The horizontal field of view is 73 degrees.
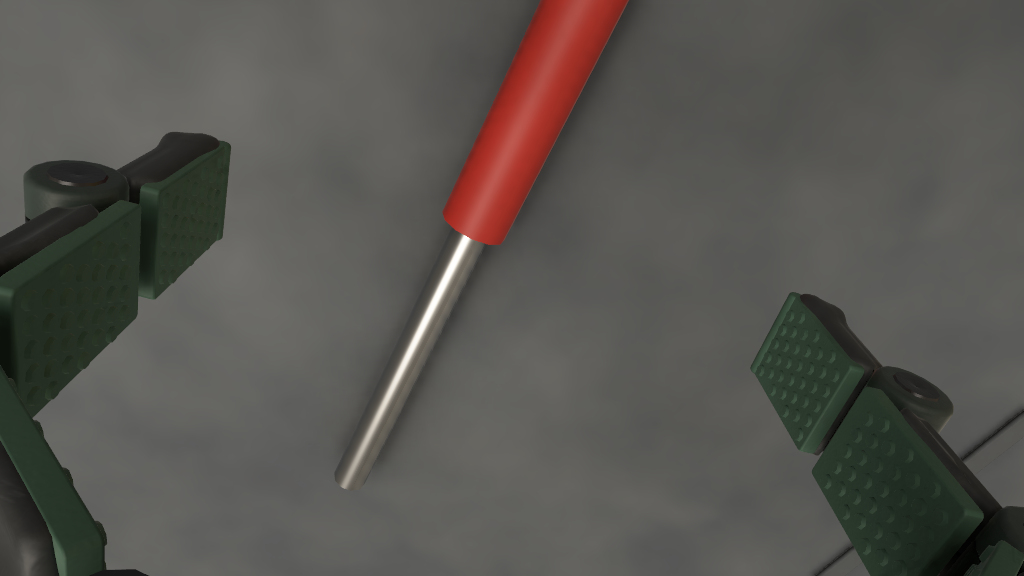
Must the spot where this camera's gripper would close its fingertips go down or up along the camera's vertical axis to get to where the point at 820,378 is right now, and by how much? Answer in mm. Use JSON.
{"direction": "down", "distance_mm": 26}

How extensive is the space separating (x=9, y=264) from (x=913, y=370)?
353 millimetres

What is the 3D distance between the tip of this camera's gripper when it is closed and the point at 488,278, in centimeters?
13.8

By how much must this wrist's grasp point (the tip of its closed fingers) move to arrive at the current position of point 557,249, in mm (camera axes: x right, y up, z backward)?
(20, 11, -131)

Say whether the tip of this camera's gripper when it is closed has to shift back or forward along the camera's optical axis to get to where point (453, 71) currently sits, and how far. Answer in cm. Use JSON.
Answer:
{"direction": "forward", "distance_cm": 9.7}

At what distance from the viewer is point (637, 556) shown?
38.6 cm

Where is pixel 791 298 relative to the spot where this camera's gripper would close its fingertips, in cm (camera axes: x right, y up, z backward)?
(7.0, -0.9, -0.1)

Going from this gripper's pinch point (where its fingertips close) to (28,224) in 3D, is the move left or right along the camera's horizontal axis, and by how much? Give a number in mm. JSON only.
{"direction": "left", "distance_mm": 76}

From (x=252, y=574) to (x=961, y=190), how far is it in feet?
1.340

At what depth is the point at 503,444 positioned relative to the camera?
35.1cm

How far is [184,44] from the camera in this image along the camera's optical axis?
0.264 meters

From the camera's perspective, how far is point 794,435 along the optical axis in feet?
0.512

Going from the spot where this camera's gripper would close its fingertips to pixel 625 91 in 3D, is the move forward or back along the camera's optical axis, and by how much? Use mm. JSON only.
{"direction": "forward", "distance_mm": 100}

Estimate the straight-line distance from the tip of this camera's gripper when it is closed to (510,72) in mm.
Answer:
108

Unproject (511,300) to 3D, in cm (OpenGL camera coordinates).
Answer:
(0.0, -0.6, -31.3)

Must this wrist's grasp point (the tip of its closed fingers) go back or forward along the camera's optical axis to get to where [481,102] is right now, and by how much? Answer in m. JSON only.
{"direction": "forward", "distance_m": 0.103}

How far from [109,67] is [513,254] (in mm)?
176

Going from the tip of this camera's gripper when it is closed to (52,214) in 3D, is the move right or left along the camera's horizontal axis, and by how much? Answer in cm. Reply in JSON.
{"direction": "left", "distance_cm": 7.5}

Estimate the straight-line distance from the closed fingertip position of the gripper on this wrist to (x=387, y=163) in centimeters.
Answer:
13.3

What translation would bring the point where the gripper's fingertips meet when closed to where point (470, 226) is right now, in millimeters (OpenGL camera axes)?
(-16, 18, -97)
